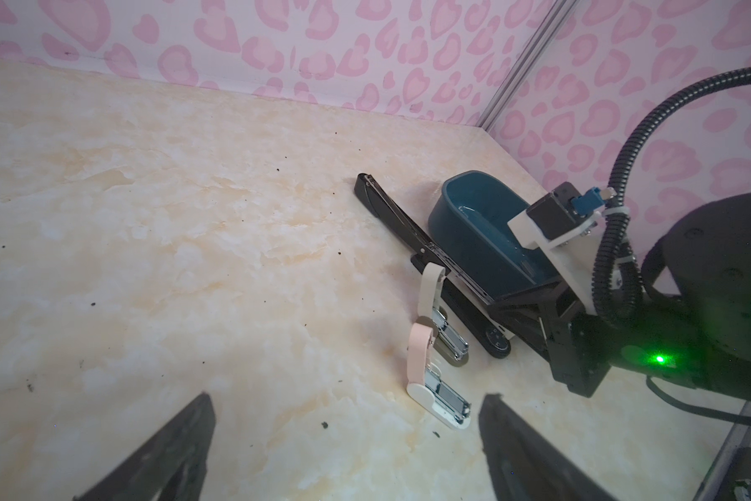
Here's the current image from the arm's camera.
In the pointing direction, the distance still to close between the jaws and the dark teal plastic bin at <465, 238> is 26.7 cm.
Laterally, the dark teal plastic bin at <465, 238> lies away from the gripper tips by 16.2 cm right.
